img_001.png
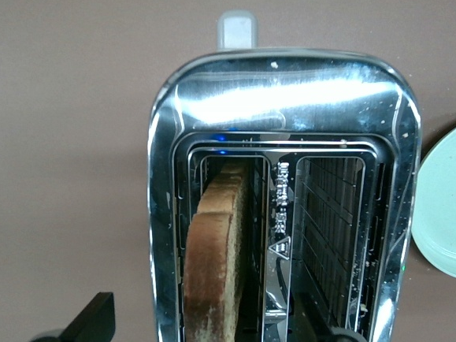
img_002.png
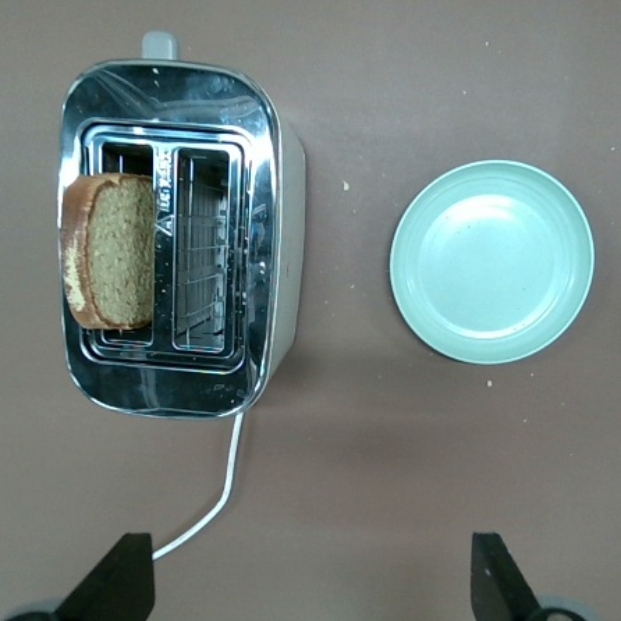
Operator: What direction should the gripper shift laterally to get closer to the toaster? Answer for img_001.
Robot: right
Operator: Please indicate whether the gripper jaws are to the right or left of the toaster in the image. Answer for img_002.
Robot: right
